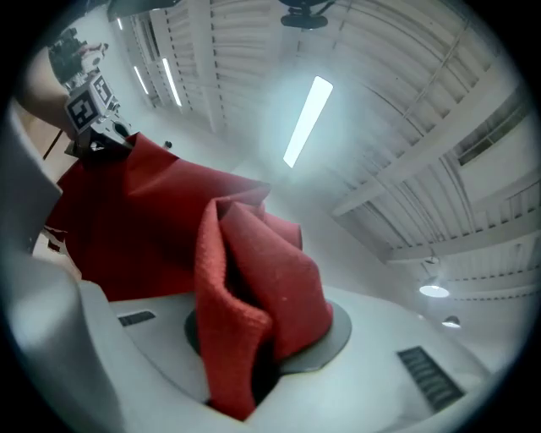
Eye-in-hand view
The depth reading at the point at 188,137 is 2.81 m.
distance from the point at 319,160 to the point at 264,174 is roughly 1.10 m
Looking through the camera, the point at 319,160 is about 2.09 m away.
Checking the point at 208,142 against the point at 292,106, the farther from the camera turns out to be the point at 208,142.
